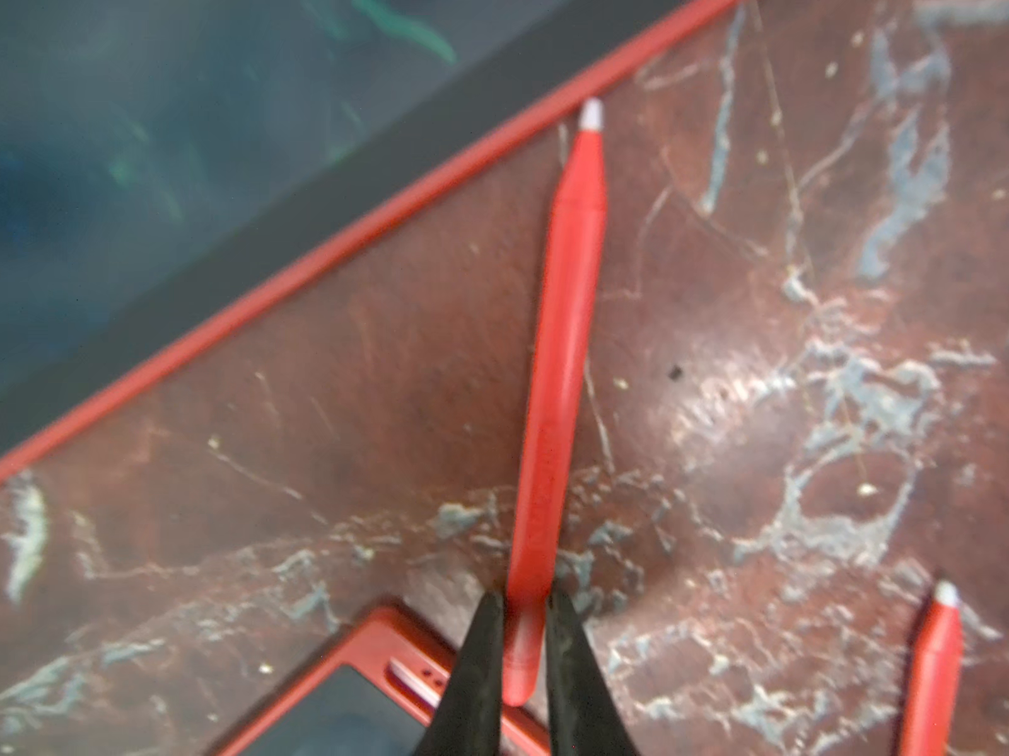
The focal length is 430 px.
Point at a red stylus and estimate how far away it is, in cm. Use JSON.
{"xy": [580, 203], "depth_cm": 7.0}
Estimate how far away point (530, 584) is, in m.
0.090
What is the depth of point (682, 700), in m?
0.102
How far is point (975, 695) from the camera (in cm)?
9.9
